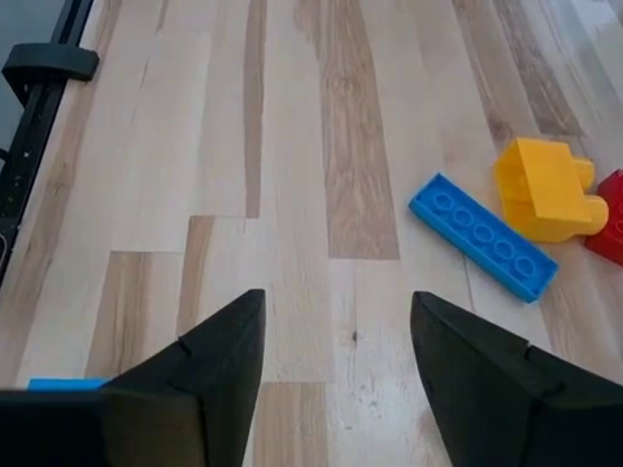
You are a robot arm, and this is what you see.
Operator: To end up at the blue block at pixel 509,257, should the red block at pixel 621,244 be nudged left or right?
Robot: left
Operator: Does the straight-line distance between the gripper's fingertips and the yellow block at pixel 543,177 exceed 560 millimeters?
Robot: no
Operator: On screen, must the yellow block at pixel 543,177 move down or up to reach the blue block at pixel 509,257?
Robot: down
